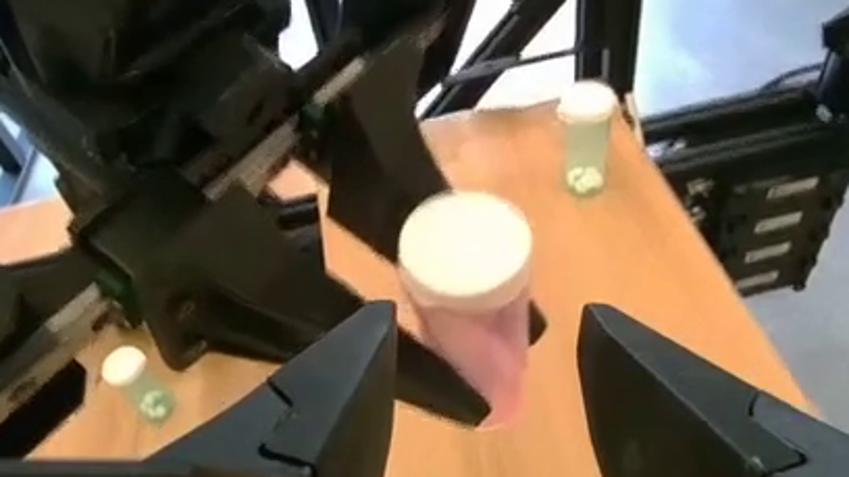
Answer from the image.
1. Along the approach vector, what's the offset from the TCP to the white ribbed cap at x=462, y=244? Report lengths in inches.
1.1 inches forward.
